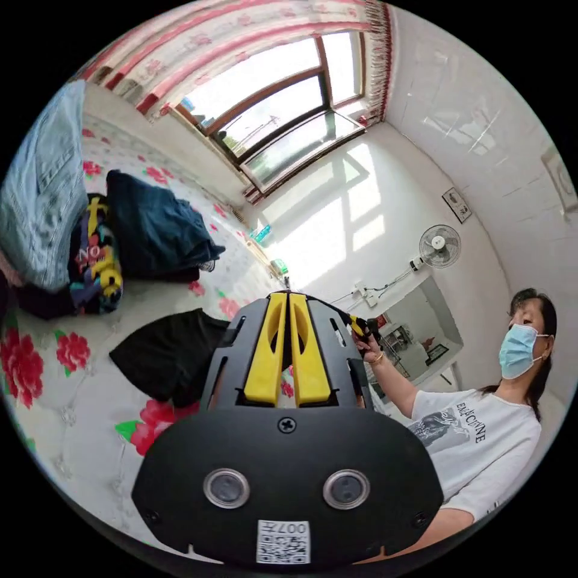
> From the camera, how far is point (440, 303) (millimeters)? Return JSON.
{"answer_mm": 1639}
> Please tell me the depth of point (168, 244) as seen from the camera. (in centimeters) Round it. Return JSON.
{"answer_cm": 34}
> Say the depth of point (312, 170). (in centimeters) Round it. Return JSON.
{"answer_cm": 171}
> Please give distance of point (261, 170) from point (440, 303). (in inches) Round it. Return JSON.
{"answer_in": 107}
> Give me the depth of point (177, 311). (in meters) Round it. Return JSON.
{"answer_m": 0.45}
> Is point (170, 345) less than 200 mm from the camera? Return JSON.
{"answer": false}
